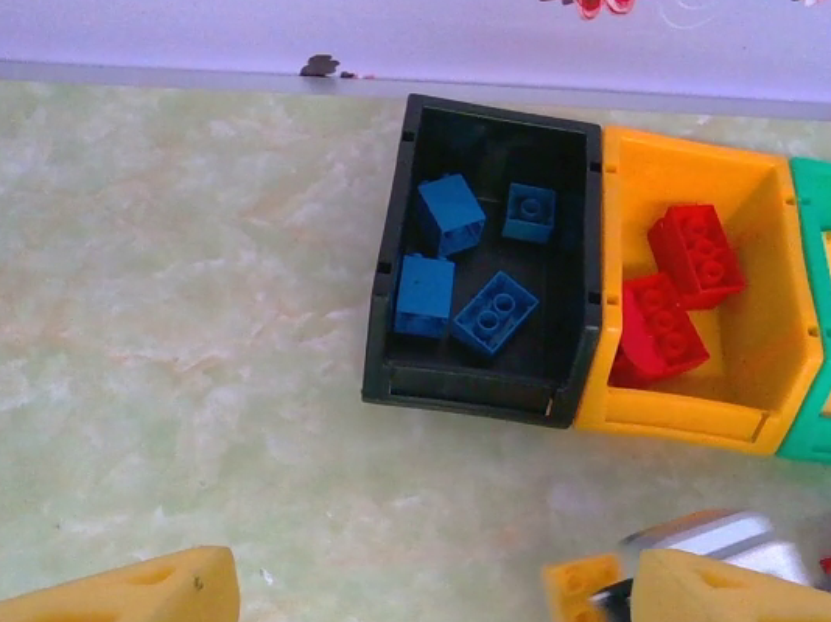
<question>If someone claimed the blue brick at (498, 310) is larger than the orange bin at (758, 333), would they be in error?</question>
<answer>yes</answer>
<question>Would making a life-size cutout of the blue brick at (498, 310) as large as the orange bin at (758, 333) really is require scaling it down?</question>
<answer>no</answer>
